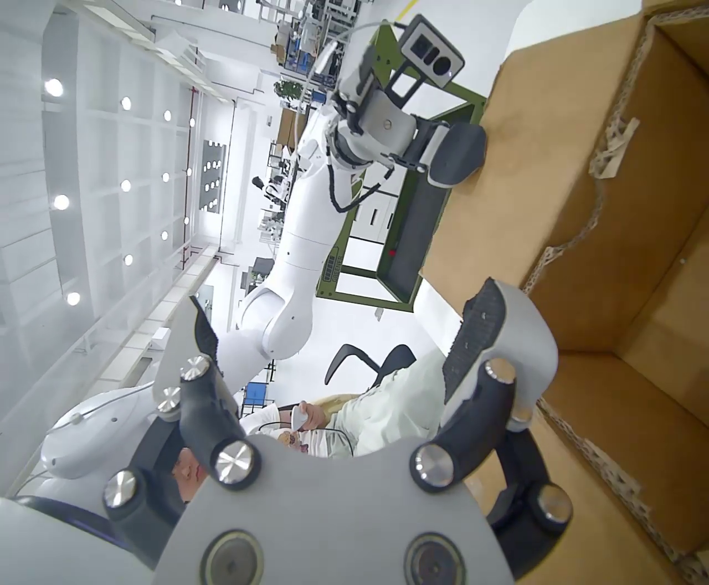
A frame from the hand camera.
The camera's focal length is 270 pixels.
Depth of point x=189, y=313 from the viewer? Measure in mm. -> 101 millimeters
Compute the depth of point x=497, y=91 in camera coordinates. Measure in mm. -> 227 millimeters
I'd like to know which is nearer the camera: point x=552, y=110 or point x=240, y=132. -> point x=552, y=110
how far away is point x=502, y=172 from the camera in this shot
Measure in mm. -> 209 millimeters
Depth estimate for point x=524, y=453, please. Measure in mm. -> 73 millimeters
